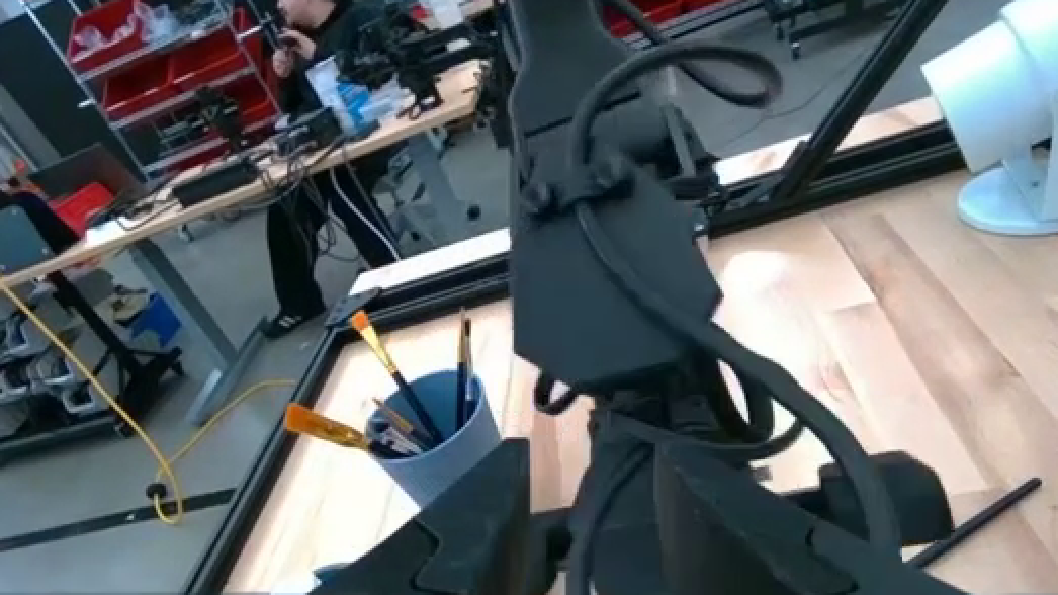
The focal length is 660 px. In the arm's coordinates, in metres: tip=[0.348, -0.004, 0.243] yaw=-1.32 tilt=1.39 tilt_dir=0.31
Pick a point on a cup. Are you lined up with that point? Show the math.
Cup: at (429, 472)
Where the gripper would land if lowered vertically: below the picture
Error right in the picture ≈ -0.127 m
Error up in the picture ≈ 0.209 m
Picture right, in the arm's axes = (cos(yaw), sin(yaw)) = (cos(-1.32), sin(-1.32)) = (0.248, -0.969)
Picture up, in the arm's axes = (-sin(yaw), cos(yaw)) = (0.969, 0.248)
Move = error right · picture right + error up · picture up = -0.127 · (0.248, -0.969) + 0.209 · (0.969, 0.248) = (0.171, 0.175) m
Target = tip + move = (0.348, -0.004) + (0.171, 0.175) = (0.519, 0.171) m
Length of the move = √(0.171² + 0.175²) = 0.245 m
Lined up (within 0.02 m)? 0.245 ≥ 0.02, so no
